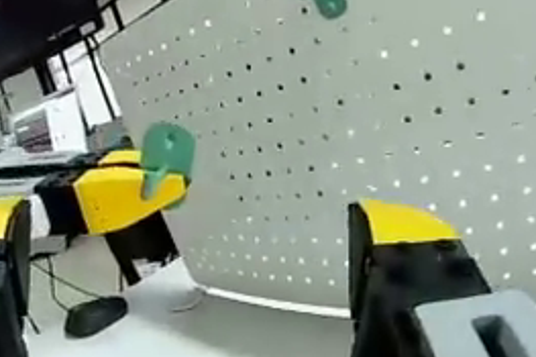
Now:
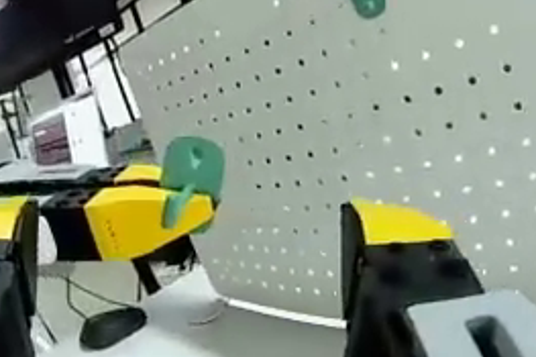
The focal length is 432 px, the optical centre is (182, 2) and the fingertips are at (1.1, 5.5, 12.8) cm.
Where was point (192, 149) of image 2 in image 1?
[167, 134]
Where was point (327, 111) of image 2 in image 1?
[294, 105]
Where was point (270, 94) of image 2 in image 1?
[241, 89]
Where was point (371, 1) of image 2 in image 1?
[333, 2]
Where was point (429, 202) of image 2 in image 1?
[390, 192]
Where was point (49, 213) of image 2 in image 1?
[43, 191]
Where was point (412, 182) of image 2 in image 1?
[374, 173]
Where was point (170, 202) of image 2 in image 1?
[147, 180]
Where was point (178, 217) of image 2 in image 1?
[154, 192]
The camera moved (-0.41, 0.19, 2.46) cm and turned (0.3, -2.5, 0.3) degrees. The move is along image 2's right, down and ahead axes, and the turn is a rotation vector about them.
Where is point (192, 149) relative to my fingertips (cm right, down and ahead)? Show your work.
Same point in image 1: (167, 134)
Lens distortion: small
With the camera's turn undone = (167, 134) rotated by (-0.3, 2.5, -0.3) degrees = (187, 136)
Shift in y = 136 - 149 = -13 px
Pixels from centre = 136 - 2 = 134 px
Depth = (focal length × move down - pixels from centre × move ahead) / shift = (432 × 0.19 - 134 × 2.46) / (-13) = (82.08 - 329.64) / (-13) = -247.56 / (-13) = 19.0 cm
Right of the camera ≈ 0.5 cm
Down from the camera ≈ 6.7 cm
From the fingertips = (right, down, depth) - fingertips = (0.5, 6.7, 19.0) - (1.1, 5.5, 12.8) = (-0.6, 1.2, 6.2) cm
Would closing now pinch that exact spot? no
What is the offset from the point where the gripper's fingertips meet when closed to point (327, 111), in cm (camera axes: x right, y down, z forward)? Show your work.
Same point in image 1: (294, 105)
Lens distortion: too large to triangulate
Depth ≈ 32.0 cm
Right of the camera ≈ 11.4 cm
Down from the camera ≈ 8.5 cm
From the fingertips = (right, down, depth) - fingertips = (11.4, 8.5, 32.0) - (1.1, 5.5, 12.8) = (10.3, 3.0, 19.2) cm
Would closing now pinch that exact spot? no
